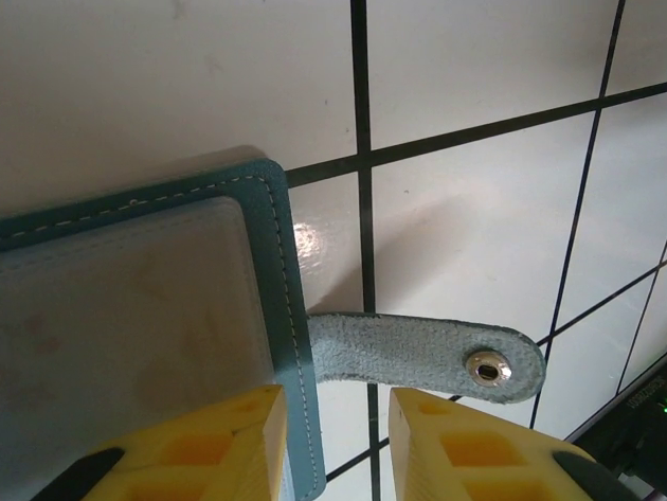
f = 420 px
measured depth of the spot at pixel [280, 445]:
0.085 m
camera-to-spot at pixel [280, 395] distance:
0.085 m
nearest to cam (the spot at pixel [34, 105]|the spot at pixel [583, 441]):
The spot at pixel [34, 105]
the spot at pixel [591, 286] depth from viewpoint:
0.194 m
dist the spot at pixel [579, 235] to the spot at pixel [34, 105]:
0.180 m
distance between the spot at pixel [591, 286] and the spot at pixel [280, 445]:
0.172 m
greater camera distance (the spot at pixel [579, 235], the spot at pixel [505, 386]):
The spot at pixel [579, 235]
